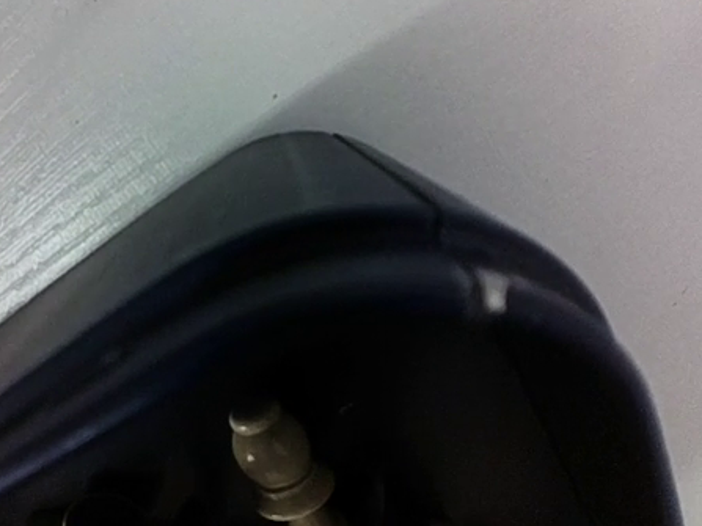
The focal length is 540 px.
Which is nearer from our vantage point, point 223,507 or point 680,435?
point 223,507

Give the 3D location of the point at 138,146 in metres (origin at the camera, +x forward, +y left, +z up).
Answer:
(0.075, 0.032, 0.017)

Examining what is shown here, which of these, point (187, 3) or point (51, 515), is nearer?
point (187, 3)

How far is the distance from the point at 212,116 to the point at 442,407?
2.48 inches

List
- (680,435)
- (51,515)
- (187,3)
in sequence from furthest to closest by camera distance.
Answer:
(680,435)
(51,515)
(187,3)

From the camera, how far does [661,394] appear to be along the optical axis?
0.11 meters

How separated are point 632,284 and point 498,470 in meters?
0.05

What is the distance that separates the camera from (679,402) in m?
0.11

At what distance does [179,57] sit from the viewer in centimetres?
7.2

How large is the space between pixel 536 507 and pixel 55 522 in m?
0.10

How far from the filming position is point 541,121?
0.09 metres

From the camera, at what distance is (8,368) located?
74 millimetres

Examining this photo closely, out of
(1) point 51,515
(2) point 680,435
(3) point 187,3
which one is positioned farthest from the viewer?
(2) point 680,435

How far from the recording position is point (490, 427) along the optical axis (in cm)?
9.9

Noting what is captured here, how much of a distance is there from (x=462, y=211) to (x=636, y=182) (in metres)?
0.04

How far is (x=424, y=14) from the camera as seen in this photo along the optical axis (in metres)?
0.08

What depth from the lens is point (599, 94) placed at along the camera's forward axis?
0.09 meters

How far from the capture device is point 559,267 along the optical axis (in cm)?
9.5

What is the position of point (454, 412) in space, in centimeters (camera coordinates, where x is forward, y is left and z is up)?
(9.6, -1.9, -2.7)

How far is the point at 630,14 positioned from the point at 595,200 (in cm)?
3.4

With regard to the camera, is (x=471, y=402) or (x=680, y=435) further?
(x=680, y=435)

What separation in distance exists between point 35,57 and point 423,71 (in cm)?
6.0

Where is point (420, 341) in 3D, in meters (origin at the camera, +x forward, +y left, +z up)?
(0.088, -0.011, -0.013)
